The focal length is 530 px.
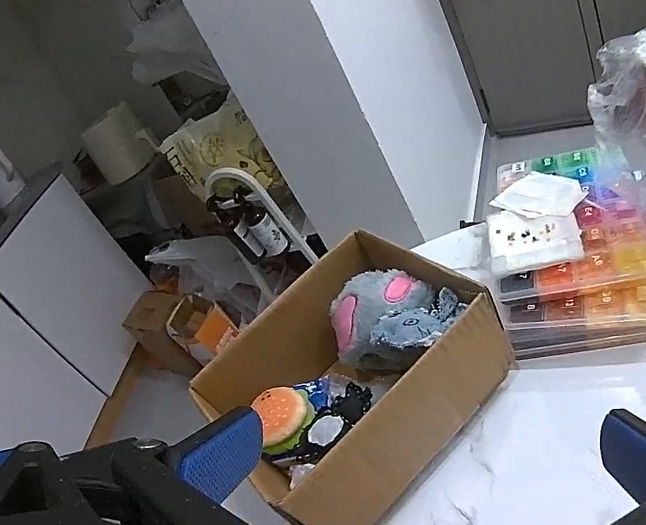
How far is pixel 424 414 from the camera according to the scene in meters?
0.34

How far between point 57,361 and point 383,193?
123.2 centimetres

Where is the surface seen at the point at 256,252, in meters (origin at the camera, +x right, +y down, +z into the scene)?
(-0.165, -0.026, 1.297)

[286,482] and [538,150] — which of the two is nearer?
[286,482]

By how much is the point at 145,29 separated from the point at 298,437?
1087mm

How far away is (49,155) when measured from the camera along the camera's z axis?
2.04 metres

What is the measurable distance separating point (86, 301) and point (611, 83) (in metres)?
1.77

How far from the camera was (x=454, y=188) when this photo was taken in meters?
1.46

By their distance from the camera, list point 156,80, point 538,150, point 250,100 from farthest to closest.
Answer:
point 538,150
point 156,80
point 250,100

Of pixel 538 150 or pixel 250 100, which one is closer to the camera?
pixel 250 100

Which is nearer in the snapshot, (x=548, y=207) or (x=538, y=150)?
(x=548, y=207)

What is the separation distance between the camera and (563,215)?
40.3 cm

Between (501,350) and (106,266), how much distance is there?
1.73m

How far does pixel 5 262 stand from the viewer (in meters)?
1.47

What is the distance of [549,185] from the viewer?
0.44m

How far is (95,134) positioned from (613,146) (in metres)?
1.85

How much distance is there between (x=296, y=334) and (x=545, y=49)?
1.64 m

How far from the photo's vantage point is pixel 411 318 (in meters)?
0.35

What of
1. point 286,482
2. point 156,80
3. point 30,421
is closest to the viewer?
point 286,482

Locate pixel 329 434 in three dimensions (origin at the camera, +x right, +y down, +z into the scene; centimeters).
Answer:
(0.2, 12.1, 36.0)

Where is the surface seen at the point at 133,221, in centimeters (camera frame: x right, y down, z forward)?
(-75.3, -16.4, 198.6)

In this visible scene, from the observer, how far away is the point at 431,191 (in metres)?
1.29

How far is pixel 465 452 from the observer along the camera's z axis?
0.37 meters
